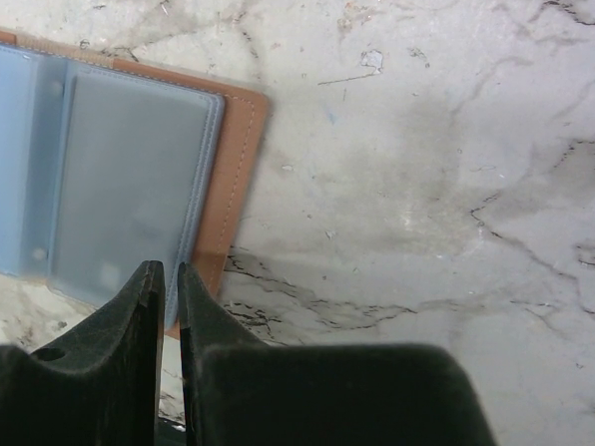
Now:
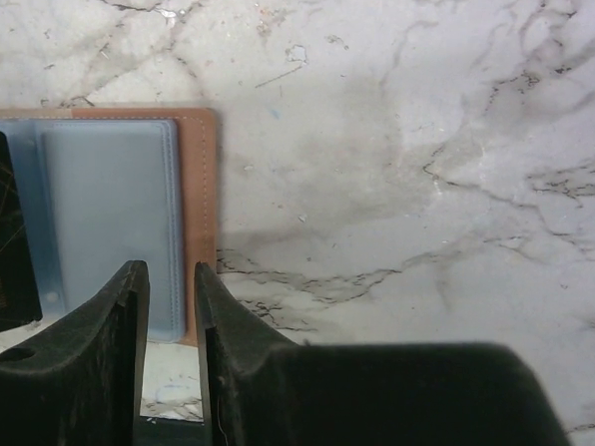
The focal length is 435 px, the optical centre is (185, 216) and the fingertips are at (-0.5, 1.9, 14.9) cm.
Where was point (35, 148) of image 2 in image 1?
[62, 91]
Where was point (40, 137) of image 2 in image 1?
[71, 80]
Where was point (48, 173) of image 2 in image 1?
[70, 122]
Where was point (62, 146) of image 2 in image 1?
[93, 96]
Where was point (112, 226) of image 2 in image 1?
[125, 194]
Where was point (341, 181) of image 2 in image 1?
[381, 204]
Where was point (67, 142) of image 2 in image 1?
[100, 93]
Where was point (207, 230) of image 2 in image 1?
[227, 222]
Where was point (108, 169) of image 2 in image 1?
[137, 132]
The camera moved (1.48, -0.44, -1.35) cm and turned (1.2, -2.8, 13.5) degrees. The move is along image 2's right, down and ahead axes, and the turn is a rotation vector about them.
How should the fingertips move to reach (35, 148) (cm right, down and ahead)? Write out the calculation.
Match in image 1: (62, 91)
Lens distortion: small
With the camera's turn undone = (62, 91) rotated by (-1.2, 2.8, -13.5) degrees = (61, 131)
Parallax in x = 61 - 35 = 26 px
Pixels from centre = 61 - 185 = -124 px
Depth = (focal length * move right - pixels from centre * move ahead) / parallax = (435 * 1.48 - (-124) * (-1.35)) / 26 = (643.8 - 167.4) / 26 = 476.4 / 26 = 18.3 cm
Right of the camera = (x - centre x) * depth / focal length = (35 - 185) * 18.3 / 435 = -6.3 cm
Down from the camera = (y - centre y) * depth / focal length = (148 - 216) * 18.3 / 435 = -2.9 cm
Offset = (right, down, depth) - fingertips = (-6.3, -2.9, 18.3) - (-0.5, 1.9, 14.9) = (-5.8, -4.8, 3.4) cm
Would the fingertips close on that exact spot? no
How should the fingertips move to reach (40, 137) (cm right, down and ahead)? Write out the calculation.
Match in image 1: (71, 80)
Lens distortion: small
With the camera's turn undone = (71, 80) rotated by (-1.2, 2.8, -13.5) degrees = (67, 119)
Parallax in x = 67 - 40 = 27 px
Pixels from centre = 67 - 185 = -118 px
Depth = (focal length * move right - pixels from centre * move ahead) / parallax = (435 * 1.48 - (-118) * (-1.35)) / 27 = (643.8 - 159.3) / 27 = 484.5 / 27 = 17.9 cm
Right of the camera = (x - centre x) * depth / focal length = (40 - 185) * 17.9 / 435 = -6.0 cm
Down from the camera = (y - centre y) * depth / focal length = (137 - 216) * 17.9 / 435 = -3.3 cm
Offset = (right, down, depth) - fingertips = (-6.0, -3.3, 17.9) - (-0.5, 1.9, 14.9) = (-5.5, -5.2, 3.0) cm
Would the fingertips close on that exact spot? no
